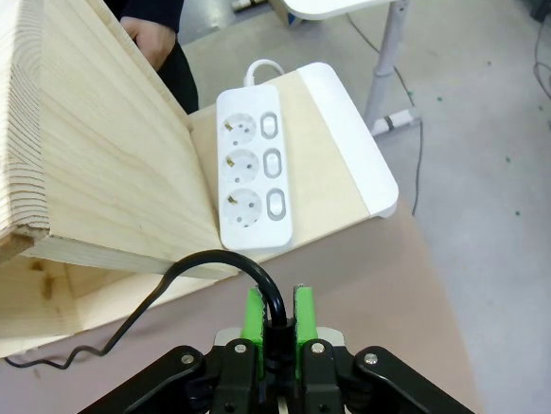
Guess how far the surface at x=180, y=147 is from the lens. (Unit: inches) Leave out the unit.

12.3

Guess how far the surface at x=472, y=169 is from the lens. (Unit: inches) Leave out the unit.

52.2

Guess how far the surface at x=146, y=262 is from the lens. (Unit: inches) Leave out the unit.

6.3

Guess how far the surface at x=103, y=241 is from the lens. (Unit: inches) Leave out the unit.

4.7

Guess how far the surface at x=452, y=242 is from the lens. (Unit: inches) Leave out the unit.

50.0

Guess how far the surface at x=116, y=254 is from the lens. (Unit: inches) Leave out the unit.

5.1

